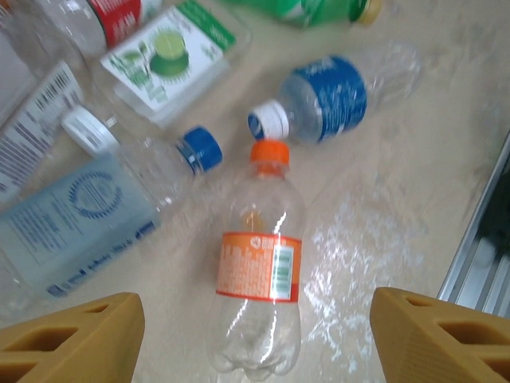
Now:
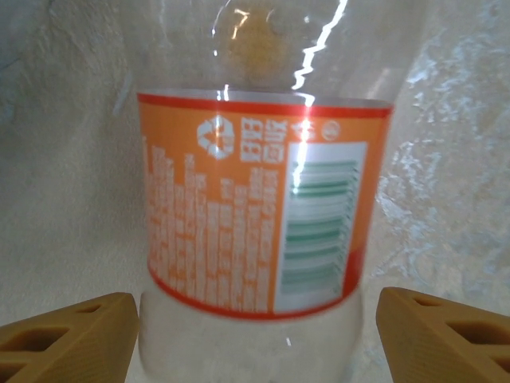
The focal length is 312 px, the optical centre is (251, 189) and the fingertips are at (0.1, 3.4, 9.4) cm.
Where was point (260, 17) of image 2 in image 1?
[256, 214]
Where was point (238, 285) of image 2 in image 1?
[258, 287]
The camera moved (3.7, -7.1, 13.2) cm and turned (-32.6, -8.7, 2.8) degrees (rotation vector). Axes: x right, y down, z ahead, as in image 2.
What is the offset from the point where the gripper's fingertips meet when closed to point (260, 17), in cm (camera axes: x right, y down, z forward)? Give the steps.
Match in image 1: (256, 214)
Lens distortion: small
Without the rotation = (256, 214) rotated by (32.6, 8.7, -2.8) degrees = (306, 20)
Parallax in x = 306 - 260 = 46 px
Pixels from centre = 306 - 251 = 55 px
Depth = (focal length * move right - pixels from centre * move ahead) / parallax = (312 * 3.7 - 55 * 13.2) / 46 = (1154.4 - 726) / 46 = 428.4 / 46 = 9.3 cm
Right of the camera = (x - centre x) * depth / focal length = (260 - 251) * 9.3 / 312 = 0.3 cm
Down from the camera = (y - centre y) * depth / focal length = (17 - 189) * 9.3 / 312 = -5.1 cm
Offset = (right, down, depth) - fingertips = (0.3, -5.1, 9.3) - (0.1, 3.4, 9.4) = (0.2, -8.5, -0.1) cm
Is that point where the fingertips would close? no
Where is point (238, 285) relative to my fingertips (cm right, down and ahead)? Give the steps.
Match in image 1: (258, 287)
Lens distortion: small
Without the rotation = (258, 287) rotated by (32.6, 8.7, -2.8) degrees = (307, 103)
Parallax in y = 103 - 285 = -182 px
Pixels from centre = 103 - 189 = -86 px
Depth = (focal length * move down - pixels from centre * move ahead) / parallax = (312 * (-7.1) - (-86) * 13.2) / (-182) = (-2215.2 - (-1135.2)) / (-182) = -1080 / (-182) = 5.9 cm
Right of the camera = (x - centre x) * depth / focal length = (238 - 251) * 5.9 / 312 = -0.2 cm
Down from the camera = (y - centre y) * depth / focal length = (285 - 189) * 5.9 / 312 = 1.8 cm
Offset = (right, down, depth) - fingertips = (-0.2, 1.8, 5.9) - (0.1, 3.4, 9.4) = (-0.3, -1.6, -3.5) cm
Is that point where the fingertips would close? no
